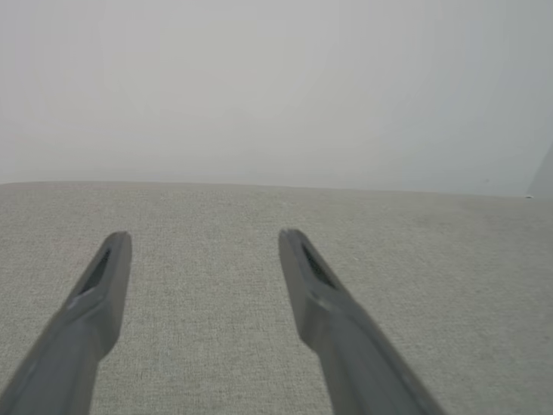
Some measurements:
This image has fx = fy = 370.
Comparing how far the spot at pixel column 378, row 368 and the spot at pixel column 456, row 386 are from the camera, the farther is the spot at pixel column 456, row 386.
